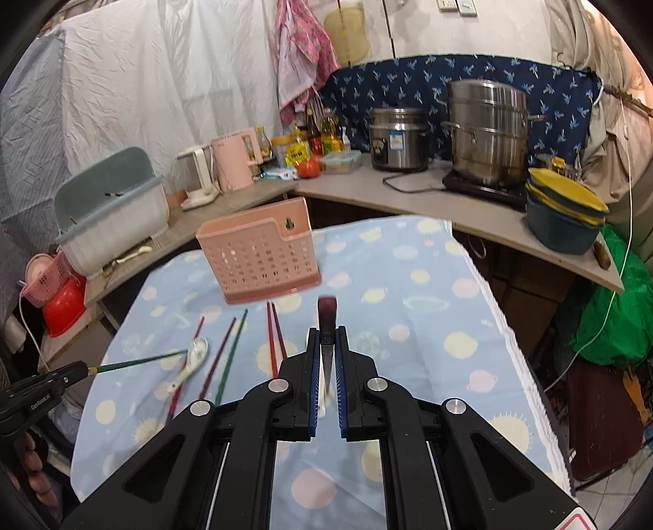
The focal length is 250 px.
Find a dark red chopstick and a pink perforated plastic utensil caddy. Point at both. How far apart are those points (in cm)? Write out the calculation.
Dark red chopstick: at (209, 376), depth ~ 32.8 cm
Pink perforated plastic utensil caddy: at (259, 252), depth ~ 39.6 cm
Offset across the image ~ 19.9 cm
Depth offset = 39.6 - 32.8 = 6.8 cm
Total distance = sqrt(offset across the image**2 + depth offset**2) = sqrt(19.9**2 + 6.8**2) = 21.0 cm
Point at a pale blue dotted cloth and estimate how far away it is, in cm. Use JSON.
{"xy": [416, 306], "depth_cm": 37.5}
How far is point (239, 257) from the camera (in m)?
0.40
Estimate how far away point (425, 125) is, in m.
0.81
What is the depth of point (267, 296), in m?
0.45
